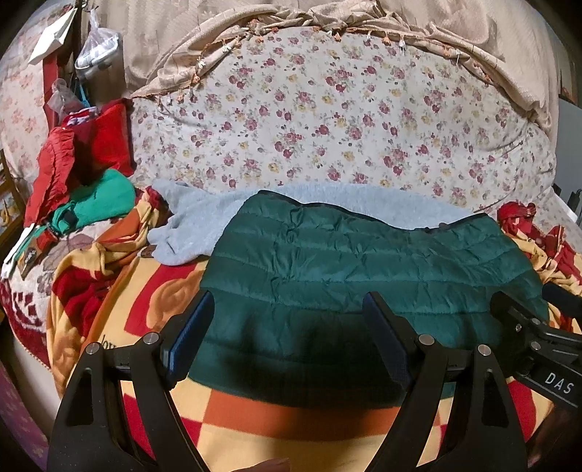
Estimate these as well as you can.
the surface at 272,290 range from camera - 196 mm
farther target (the surface at 305,359, the surface at 268,94) - the surface at 268,94
the surface at 310,171/the surface at 429,237 closer to camera - the surface at 429,237
distance from camera to the surface at 167,208 - 486 mm
estimated depth of the surface at 420,364 - 60 mm
3D dist the surface at 167,208 to the surface at 272,290 - 422 mm
